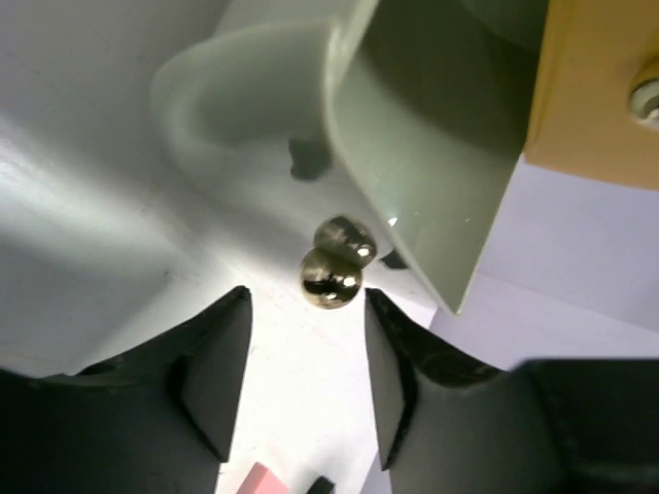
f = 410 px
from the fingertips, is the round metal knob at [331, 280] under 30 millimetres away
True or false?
True.
